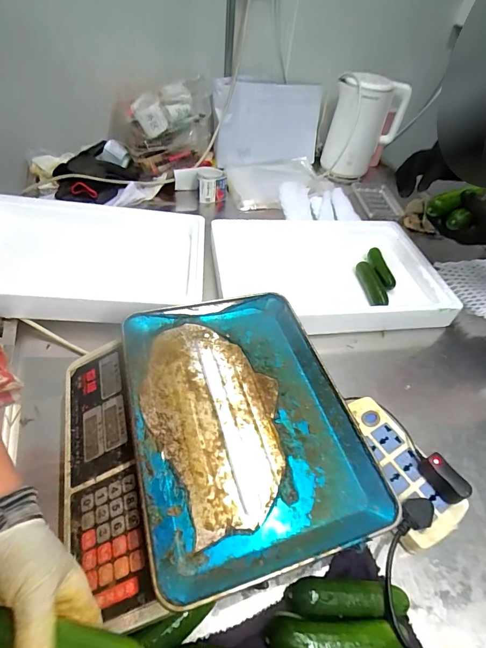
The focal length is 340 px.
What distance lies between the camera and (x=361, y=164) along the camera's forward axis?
3.212 ft

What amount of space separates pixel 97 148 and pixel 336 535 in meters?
0.958

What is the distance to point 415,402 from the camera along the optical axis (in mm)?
546

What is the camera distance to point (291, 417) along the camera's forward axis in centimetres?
39.9

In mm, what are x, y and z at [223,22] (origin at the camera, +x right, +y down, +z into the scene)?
(-49, -748, 848)

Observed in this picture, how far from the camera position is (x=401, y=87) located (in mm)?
876

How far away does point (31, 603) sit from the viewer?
223mm

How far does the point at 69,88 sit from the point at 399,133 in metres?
0.970

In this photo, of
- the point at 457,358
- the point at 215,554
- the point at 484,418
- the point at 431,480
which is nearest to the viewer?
the point at 215,554

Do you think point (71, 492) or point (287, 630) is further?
point (71, 492)

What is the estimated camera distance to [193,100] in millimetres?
821

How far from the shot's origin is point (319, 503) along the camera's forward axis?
1.123ft

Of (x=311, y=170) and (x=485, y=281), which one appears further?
(x=311, y=170)

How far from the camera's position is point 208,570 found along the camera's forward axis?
11.63 inches

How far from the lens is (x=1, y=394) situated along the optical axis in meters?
0.336

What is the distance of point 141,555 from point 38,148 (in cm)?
99.2

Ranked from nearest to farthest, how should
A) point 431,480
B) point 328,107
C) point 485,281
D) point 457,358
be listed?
point 431,480
point 457,358
point 485,281
point 328,107

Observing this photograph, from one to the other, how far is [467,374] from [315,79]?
32.42 inches

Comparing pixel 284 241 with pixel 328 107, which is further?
pixel 328 107

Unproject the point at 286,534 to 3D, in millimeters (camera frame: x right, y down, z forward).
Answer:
(40, 197, 319)

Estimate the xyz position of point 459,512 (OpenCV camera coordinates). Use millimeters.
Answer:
(261, 227, 411)

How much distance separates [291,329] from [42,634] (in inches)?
14.99

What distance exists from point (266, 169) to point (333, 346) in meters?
0.597
